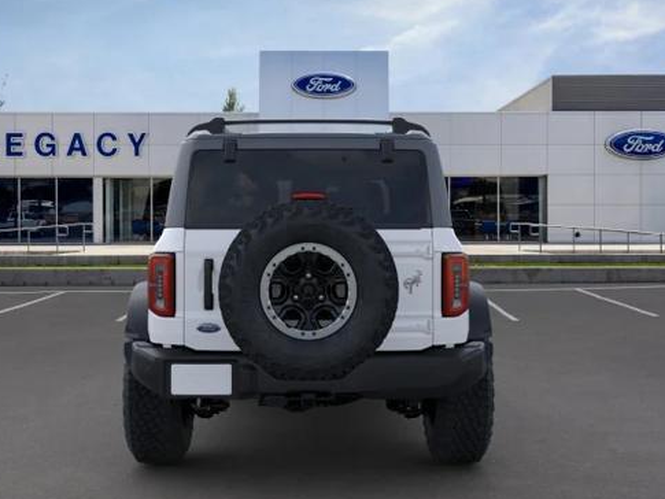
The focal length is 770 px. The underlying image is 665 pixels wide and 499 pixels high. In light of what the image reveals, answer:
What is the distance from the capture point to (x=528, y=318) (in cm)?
1162

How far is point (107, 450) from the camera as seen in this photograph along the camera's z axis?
5.09 meters

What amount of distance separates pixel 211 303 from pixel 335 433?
74.1 inches

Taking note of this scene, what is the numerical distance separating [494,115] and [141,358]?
2546cm

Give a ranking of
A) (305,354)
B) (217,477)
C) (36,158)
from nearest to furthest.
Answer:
(305,354) < (217,477) < (36,158)

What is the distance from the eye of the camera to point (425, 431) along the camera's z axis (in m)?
4.97

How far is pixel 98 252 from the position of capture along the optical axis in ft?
73.5

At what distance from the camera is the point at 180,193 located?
14.0ft

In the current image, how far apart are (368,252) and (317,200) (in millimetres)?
410

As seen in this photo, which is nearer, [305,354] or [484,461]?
[305,354]

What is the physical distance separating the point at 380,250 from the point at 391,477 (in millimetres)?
1533

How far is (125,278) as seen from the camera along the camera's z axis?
660 inches

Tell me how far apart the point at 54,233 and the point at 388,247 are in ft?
87.6

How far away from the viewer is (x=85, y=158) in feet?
91.3

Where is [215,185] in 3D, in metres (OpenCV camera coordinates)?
(-0.66, -0.36, 4.31)

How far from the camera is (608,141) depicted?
28479 millimetres

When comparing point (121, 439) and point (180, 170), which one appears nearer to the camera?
point (180, 170)

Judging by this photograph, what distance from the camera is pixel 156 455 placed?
4667 millimetres

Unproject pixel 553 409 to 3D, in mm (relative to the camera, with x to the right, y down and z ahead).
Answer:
(1774, 1284, 6297)

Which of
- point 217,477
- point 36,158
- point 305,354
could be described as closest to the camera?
point 305,354

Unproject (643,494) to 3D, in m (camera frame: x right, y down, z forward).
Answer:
(1.72, 1.36, 4.37)

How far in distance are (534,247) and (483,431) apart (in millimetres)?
21611
